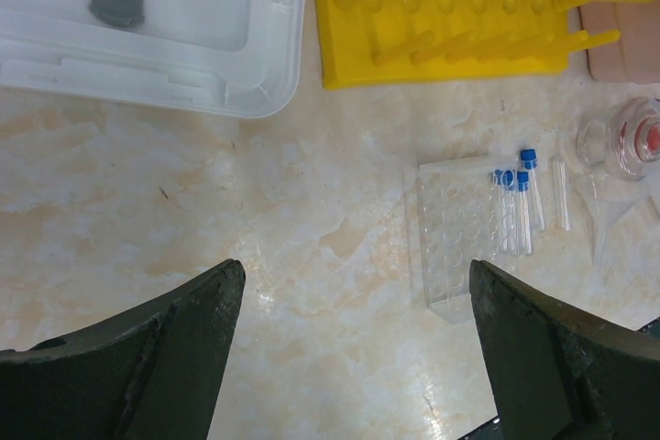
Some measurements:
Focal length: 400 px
For the blue cap at pixel (527,155) to line up with the gripper, a person would need to move it in this view to the left.
Relative to the yellow rack at pixel (392,41), the funnel at pixel (611,194) in camera depth is farther.
Moving the funnel at pixel (611,194) over to the yellow rack at pixel (392,41) requires a horizontal shift in the frame to the left.
Toward the blue cap at pixel (527,155), the yellow rack at pixel (392,41) must move in the image in this vertical direction: down.
In this shot, the vertical image direction of the yellow rack at pixel (392,41) with respect to the funnel at pixel (611,194) is up.
